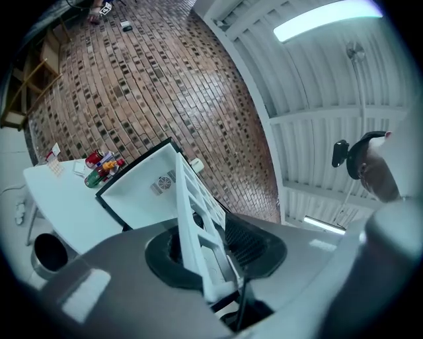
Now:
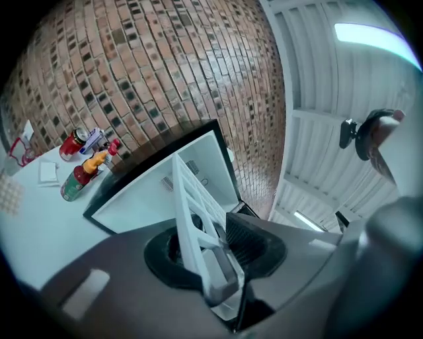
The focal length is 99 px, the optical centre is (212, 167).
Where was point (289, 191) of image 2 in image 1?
[294, 197]
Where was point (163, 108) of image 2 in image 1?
[152, 138]
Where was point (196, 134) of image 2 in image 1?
[160, 146]
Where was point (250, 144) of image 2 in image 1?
[229, 155]
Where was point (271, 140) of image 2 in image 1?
[251, 149]
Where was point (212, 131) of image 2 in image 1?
[169, 143]
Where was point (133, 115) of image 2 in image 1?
[133, 143]
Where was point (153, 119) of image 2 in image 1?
[146, 145]
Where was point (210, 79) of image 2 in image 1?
[182, 112]
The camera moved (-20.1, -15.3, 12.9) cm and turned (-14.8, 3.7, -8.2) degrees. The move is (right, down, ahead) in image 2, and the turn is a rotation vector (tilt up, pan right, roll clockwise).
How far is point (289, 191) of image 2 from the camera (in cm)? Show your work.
Match in image 1: (294, 197)
Lens distortion: too large to triangulate
Depth by eye ≈ 225.4 cm
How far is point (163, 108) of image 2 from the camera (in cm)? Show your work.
Match in image 1: (152, 138)
Lens distortion: too large to triangulate
Depth by eye ≈ 42.9 cm
